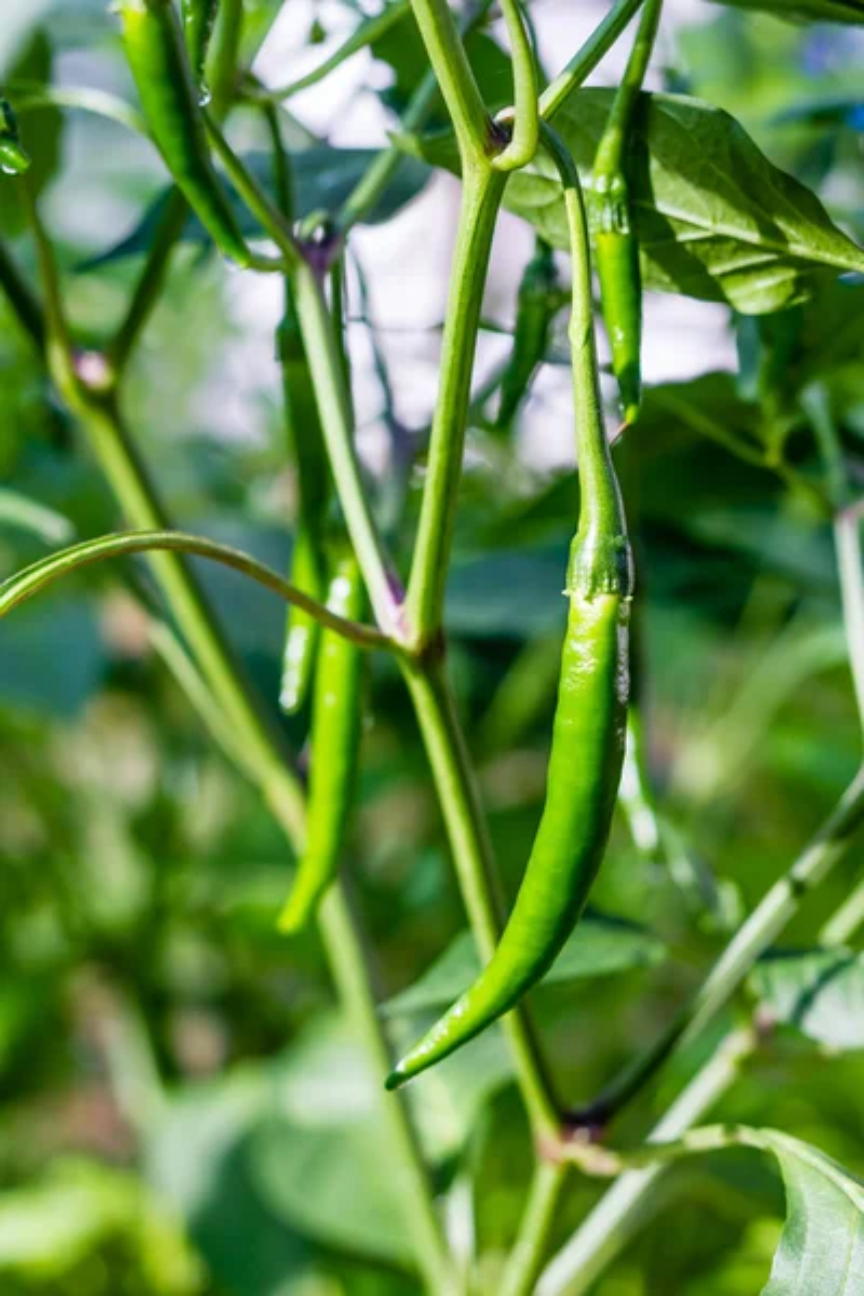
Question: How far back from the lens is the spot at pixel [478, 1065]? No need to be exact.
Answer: 46cm

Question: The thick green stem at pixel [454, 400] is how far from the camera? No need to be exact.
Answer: 29cm

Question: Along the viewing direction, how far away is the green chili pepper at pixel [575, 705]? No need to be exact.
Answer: 27cm

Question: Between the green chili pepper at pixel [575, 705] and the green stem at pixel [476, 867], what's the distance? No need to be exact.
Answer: 7cm

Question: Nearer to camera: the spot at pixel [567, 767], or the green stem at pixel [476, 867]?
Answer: the spot at pixel [567, 767]

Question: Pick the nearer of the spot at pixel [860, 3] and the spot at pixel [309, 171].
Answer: the spot at pixel [860, 3]

